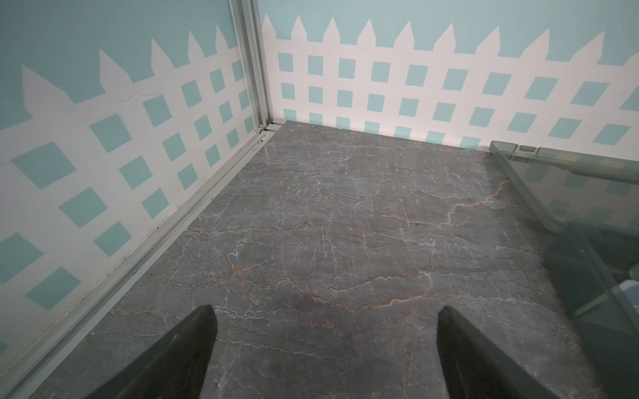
point column 94, row 112 distance to camera: 8.8 inches
3D distance between point column 252, row 41 and point column 343, row 233: 14.3 inches
point column 281, row 91 vs point column 179, row 118 depth delta: 5.8 inches
further back: point column 494, row 140 or point column 343, row 233: point column 494, row 140
camera range to point column 252, row 41: 15.7 inches
depth reading for point column 298, row 75: 17.1 inches
point column 298, row 75 to point column 179, row 118 dist: 9.0 inches
d(point column 281, row 91, point column 94, row 112): 12.0 inches
